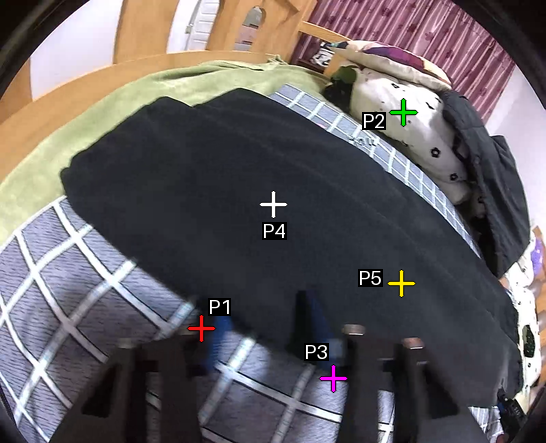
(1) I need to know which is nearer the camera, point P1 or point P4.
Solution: point P1
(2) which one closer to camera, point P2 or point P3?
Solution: point P3
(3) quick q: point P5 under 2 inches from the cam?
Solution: no
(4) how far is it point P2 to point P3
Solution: 20.8 inches
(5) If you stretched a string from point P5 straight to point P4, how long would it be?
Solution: 4.7 inches
